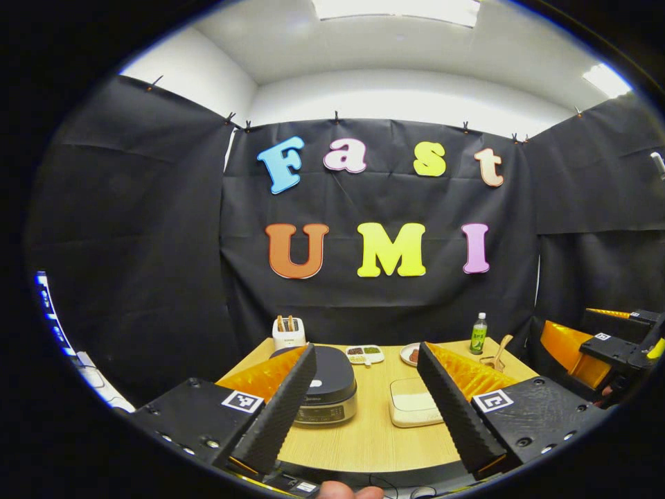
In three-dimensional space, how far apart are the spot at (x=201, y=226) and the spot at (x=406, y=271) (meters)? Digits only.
1.044
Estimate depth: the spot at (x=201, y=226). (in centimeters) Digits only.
95.3
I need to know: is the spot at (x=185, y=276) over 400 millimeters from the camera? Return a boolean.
True
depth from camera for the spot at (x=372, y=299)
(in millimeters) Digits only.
1021
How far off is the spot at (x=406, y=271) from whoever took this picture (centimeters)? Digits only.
101.7
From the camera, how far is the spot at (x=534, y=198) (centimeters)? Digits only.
80.9
